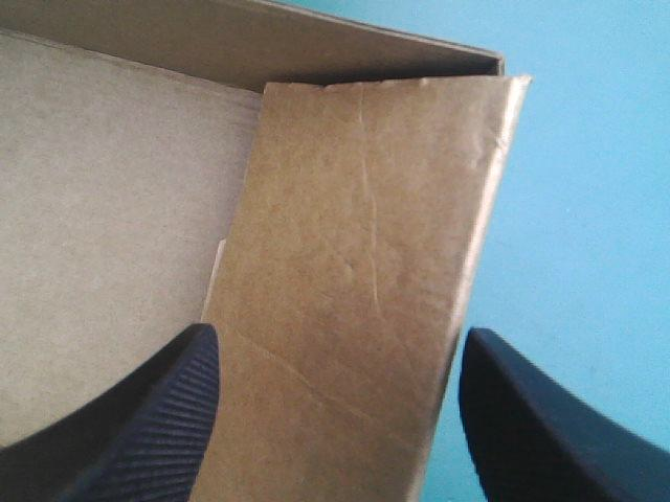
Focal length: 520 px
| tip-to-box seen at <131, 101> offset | 8.8 centimeters left / 4.5 centimeters up / 12.2 centimeters forward |
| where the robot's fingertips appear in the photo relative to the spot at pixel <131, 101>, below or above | below |
